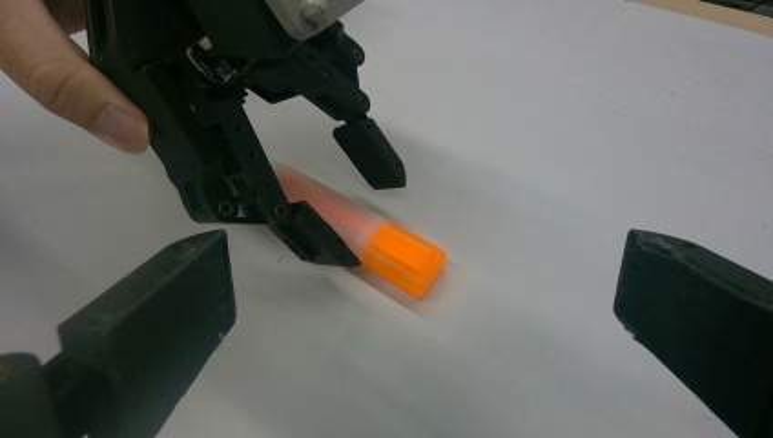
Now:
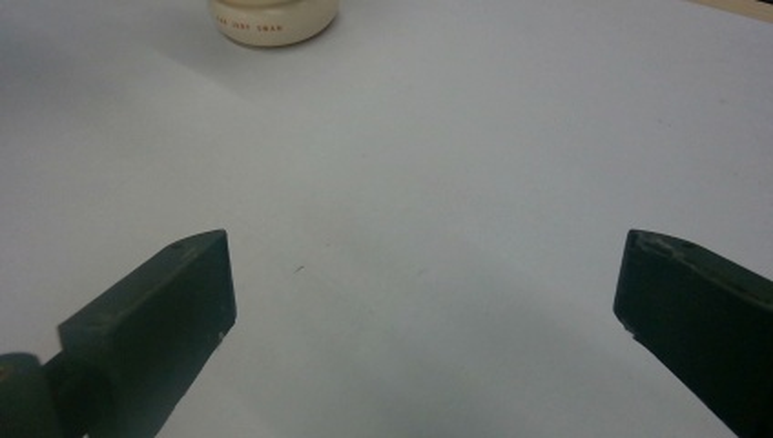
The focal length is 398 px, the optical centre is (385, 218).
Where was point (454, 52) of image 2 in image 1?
[425, 57]
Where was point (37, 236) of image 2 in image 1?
[26, 240]
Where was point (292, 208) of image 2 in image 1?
hidden
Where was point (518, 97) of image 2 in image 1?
[485, 97]
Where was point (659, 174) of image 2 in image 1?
[614, 164]
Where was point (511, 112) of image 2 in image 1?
[478, 111]
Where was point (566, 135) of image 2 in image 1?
[529, 131]
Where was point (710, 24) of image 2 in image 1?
[660, 27]
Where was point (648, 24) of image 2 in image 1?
[604, 28]
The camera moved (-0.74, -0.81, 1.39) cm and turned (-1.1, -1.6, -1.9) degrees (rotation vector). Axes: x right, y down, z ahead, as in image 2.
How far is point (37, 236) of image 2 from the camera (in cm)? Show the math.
In image 1: (26, 240)
Lens distortion: small
With the camera's turn undone = (26, 240) rotated by (1.1, 1.6, 1.9) degrees = (45, 220)
Disparity in y = 220 - 236 = -16 px
Pixels from centre = 220 - 218 = 2 px
Depth = (focal length × move down - pixels from centre × move ahead) / disparity = (398 × (-0.81) - 2 × 1.39) / (-16) = (-322.38 - 2.78) / (-16) = -325.16 / (-16) = 20.3 cm
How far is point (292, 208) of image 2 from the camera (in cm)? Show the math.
In image 1: hidden, so can't triangulate
Depth ≈ 21.7 cm
